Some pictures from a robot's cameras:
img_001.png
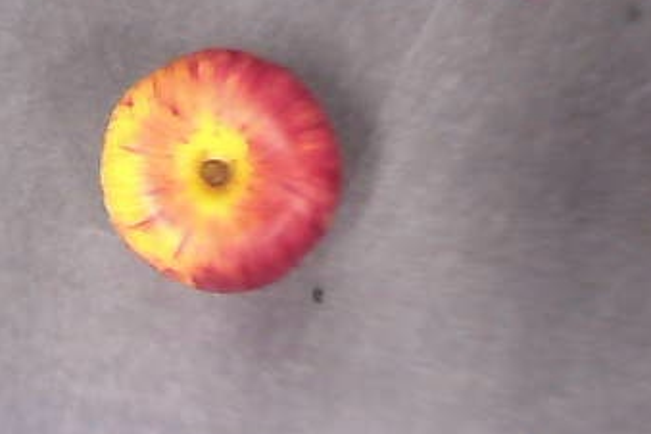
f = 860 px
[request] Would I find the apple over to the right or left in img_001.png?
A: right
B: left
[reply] B
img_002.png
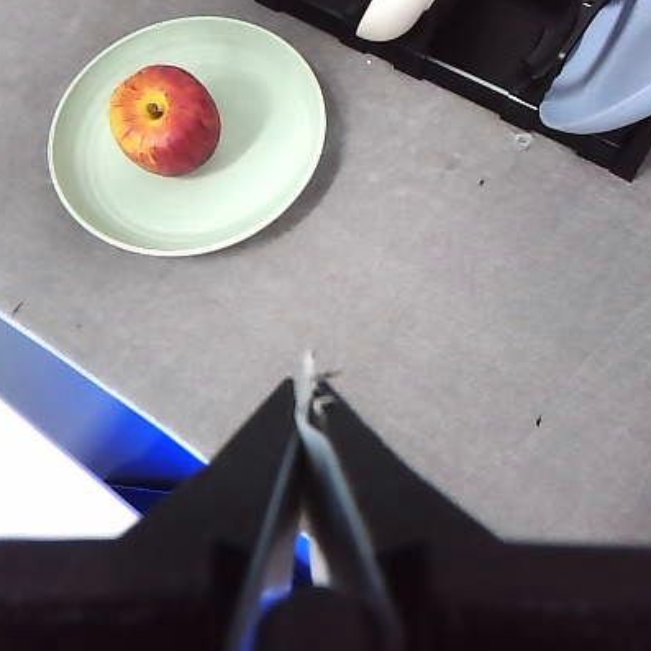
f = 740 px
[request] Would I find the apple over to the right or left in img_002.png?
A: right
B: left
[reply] B
